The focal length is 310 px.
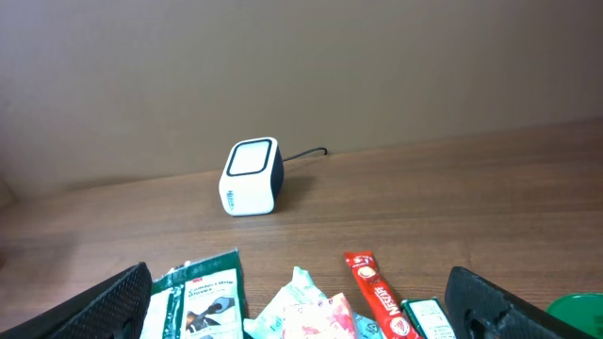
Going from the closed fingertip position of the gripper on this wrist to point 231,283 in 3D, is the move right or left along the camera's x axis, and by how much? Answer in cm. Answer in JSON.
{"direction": "left", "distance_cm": 7.7}

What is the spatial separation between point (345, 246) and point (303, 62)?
0.35 meters

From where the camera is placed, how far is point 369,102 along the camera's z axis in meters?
0.58

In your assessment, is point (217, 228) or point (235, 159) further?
point (235, 159)

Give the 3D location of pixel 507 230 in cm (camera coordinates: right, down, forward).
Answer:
(23.3, 6.9, 33.8)

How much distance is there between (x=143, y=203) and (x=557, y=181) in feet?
2.30

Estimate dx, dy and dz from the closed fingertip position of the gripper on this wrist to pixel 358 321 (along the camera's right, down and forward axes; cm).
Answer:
(4.7, 8.6, 14.5)

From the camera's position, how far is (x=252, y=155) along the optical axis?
1.688ft

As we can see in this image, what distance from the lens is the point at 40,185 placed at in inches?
33.11

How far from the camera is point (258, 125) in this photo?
2.103ft

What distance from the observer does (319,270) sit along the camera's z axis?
1.151 feet

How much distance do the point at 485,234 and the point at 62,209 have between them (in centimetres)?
85.4

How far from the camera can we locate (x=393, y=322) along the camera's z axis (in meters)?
0.24

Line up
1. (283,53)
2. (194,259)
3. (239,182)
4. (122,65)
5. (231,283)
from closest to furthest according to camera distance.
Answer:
(231,283)
(194,259)
(239,182)
(283,53)
(122,65)

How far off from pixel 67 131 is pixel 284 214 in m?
0.62

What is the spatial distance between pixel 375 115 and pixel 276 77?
0.20 m

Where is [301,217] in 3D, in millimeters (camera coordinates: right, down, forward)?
(5, 73, 455)

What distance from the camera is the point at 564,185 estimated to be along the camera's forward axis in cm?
37.9

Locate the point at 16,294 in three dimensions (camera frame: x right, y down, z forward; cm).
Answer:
(-41.9, 18.6, 45.0)

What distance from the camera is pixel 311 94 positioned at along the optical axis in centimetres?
59.0

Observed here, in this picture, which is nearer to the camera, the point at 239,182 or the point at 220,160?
the point at 239,182

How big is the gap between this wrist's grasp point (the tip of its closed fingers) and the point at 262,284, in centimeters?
27.9

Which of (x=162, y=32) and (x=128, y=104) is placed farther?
(x=128, y=104)

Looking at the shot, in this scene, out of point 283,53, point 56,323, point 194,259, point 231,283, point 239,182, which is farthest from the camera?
point 283,53

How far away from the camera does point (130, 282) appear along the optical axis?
8.4 centimetres

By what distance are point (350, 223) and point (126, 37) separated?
0.56 m

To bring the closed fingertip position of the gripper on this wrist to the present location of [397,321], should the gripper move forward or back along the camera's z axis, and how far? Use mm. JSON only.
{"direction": "forward", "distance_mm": 144}
